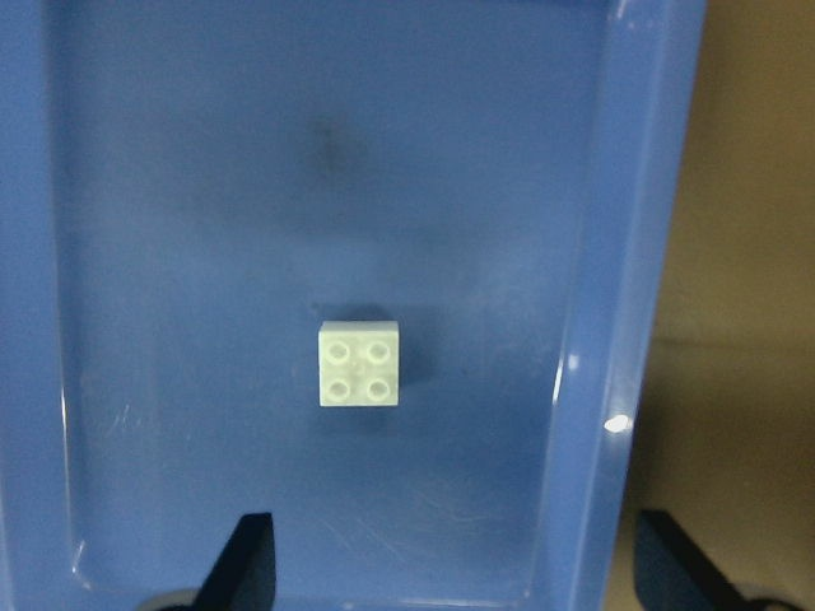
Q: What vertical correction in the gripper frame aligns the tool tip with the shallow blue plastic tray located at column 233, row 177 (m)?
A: up by 0.102
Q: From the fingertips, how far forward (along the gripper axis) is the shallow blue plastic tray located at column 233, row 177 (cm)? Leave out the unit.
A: 10.0
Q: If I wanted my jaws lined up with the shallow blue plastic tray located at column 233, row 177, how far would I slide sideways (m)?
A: left by 0.088
